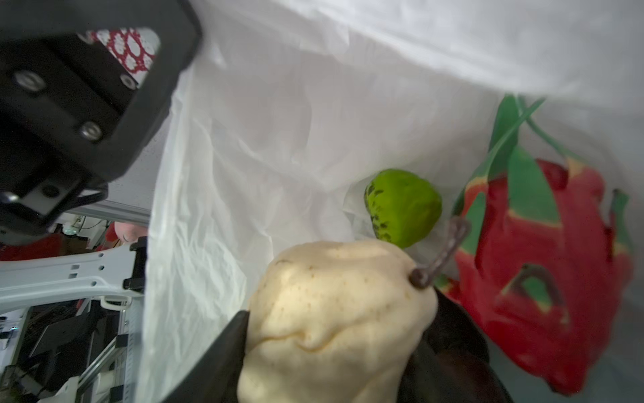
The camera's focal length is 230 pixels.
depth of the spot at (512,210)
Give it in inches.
5.3 in
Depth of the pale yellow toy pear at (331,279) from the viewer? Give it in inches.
2.8 in
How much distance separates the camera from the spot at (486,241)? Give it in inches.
5.6 in
